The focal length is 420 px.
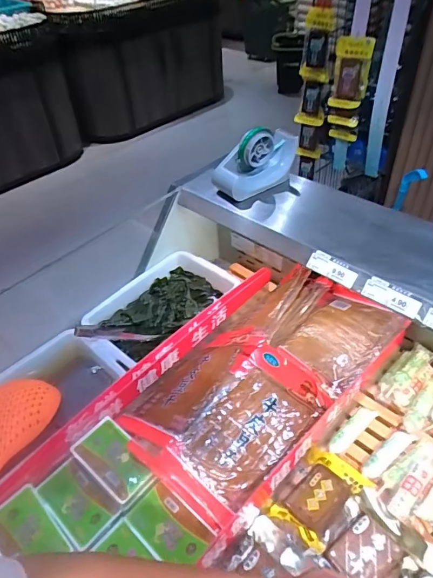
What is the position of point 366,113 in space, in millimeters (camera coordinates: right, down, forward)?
(585, -684, 1634)

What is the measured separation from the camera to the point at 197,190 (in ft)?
3.55

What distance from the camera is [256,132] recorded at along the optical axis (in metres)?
0.95

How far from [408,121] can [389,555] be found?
1.44 m

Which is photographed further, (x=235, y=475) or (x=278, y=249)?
(x=278, y=249)

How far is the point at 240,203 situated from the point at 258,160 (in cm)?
12.1

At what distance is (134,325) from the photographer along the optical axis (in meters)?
1.00

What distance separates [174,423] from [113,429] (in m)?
0.11

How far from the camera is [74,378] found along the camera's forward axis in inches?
35.36

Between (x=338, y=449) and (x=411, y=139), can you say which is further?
(x=411, y=139)

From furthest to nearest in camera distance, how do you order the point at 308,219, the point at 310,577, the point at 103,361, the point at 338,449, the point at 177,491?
the point at 308,219 → the point at 103,361 → the point at 338,449 → the point at 177,491 → the point at 310,577

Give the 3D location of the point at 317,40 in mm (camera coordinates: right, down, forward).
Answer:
(391, -960, 1621)

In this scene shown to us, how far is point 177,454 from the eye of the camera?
0.73 meters

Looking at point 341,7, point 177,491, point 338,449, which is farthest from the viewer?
point 341,7

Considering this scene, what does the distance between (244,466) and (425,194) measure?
1324 millimetres

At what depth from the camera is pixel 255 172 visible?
1031mm

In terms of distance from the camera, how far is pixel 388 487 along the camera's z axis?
0.74 m

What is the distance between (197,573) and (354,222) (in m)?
0.83

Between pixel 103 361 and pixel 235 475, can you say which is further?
pixel 103 361

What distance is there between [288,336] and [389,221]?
14.47 inches

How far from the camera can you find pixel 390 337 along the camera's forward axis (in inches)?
34.23

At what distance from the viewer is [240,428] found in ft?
2.48

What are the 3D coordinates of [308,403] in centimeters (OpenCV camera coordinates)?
(17.1, 21.2, 77.9)
